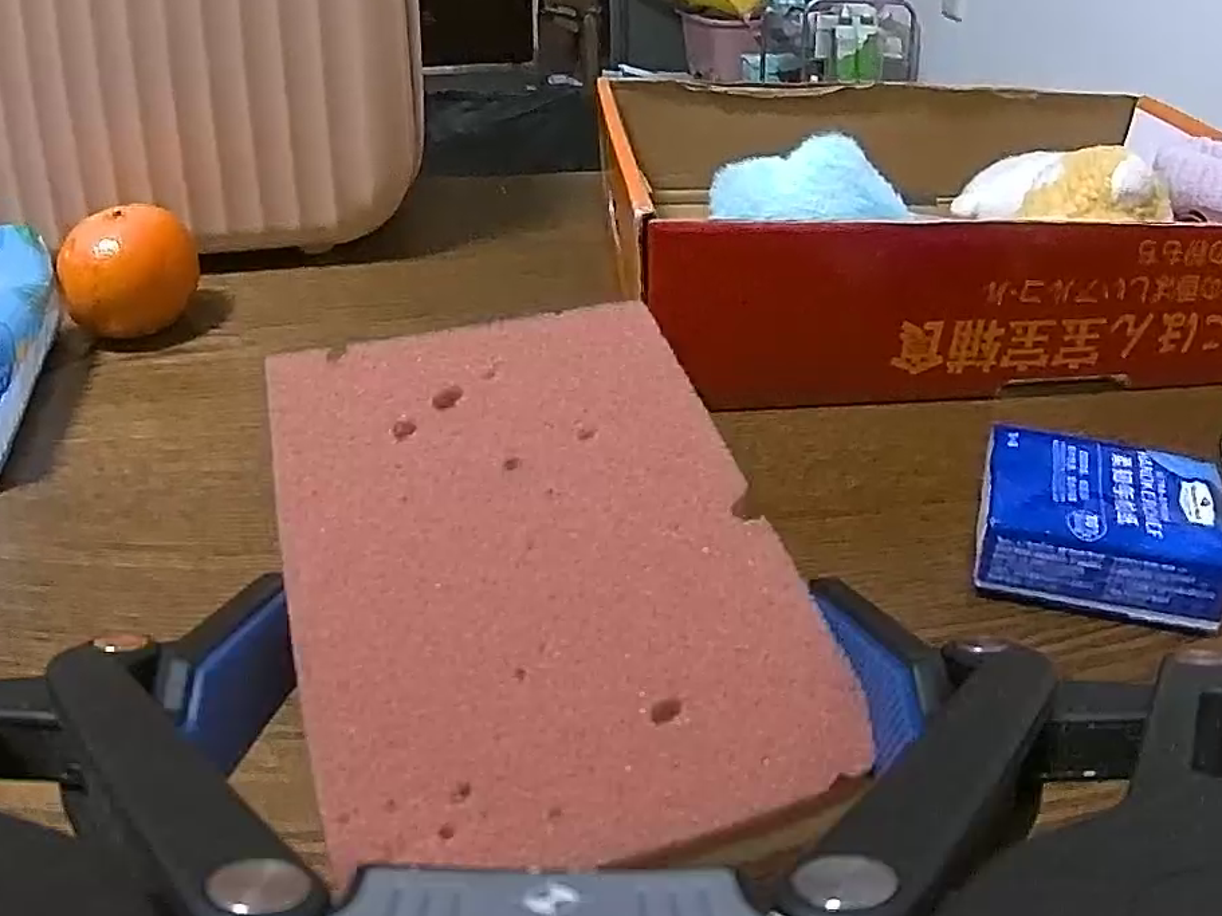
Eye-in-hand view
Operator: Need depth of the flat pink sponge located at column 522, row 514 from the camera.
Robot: About 5.4 in.
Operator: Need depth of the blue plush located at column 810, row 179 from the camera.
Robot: About 13.1 in.
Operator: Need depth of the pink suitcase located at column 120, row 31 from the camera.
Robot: About 16.3 in.
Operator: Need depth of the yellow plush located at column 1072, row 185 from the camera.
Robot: About 14.2 in.
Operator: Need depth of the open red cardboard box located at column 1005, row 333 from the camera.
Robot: About 13.0 in.
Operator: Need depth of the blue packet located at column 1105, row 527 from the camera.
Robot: About 9.2 in.
